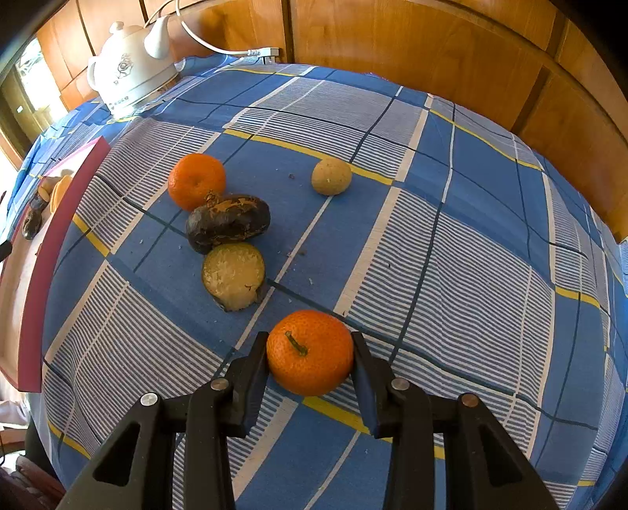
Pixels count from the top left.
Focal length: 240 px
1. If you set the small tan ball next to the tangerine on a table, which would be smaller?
The small tan ball
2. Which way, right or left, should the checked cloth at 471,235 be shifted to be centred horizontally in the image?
Left
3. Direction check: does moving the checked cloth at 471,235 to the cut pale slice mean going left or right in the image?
Left
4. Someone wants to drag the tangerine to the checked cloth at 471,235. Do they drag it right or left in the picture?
Right
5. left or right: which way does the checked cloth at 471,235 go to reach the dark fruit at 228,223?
Left
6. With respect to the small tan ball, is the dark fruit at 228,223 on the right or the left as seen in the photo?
Left
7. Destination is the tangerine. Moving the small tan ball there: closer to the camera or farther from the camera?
Closer
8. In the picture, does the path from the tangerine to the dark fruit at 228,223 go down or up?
Up
